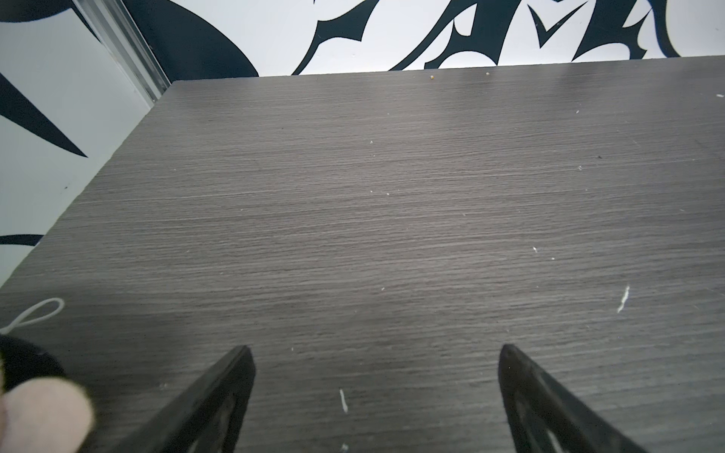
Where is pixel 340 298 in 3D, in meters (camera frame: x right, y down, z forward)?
(-0.021, 0.051, 0.170)

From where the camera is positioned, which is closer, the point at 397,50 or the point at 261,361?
the point at 261,361

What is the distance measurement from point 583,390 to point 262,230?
22.8cm

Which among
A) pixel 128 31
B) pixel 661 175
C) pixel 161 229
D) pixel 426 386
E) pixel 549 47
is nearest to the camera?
pixel 426 386

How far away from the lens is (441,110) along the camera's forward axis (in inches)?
12.19

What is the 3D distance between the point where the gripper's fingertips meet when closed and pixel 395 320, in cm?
6.9

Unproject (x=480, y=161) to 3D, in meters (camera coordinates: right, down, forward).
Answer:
(0.108, -0.051, 0.251)

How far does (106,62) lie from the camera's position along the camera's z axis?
335 millimetres

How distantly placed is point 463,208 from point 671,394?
0.491 ft

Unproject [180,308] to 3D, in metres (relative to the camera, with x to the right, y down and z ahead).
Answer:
(-0.127, 0.057, 0.168)

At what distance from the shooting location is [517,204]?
0.711 ft

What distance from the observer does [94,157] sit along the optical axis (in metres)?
0.32

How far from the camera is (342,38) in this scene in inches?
14.89

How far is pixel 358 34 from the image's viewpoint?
0.38 meters

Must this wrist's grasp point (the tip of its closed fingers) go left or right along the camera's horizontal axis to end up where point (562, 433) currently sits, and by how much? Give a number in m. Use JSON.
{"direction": "right", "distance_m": 0.049}

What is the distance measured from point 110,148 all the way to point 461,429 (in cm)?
47.7

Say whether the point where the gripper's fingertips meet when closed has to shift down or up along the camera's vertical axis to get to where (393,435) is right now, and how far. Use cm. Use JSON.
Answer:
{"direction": "down", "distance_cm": 5.2}

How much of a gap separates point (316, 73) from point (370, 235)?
12.61 inches

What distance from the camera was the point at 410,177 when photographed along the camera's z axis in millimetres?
240

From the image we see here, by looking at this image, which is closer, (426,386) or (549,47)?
(426,386)

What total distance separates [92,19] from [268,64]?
20.6 centimetres

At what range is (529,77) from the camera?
0.36m

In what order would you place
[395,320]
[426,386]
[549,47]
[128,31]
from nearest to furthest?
[426,386] → [395,320] → [128,31] → [549,47]

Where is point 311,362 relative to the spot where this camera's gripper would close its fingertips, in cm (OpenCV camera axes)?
(-3.4, 2.9, 5.3)

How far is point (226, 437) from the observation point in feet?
0.27

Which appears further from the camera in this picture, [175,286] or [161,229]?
[161,229]

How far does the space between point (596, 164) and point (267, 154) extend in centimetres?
32.8
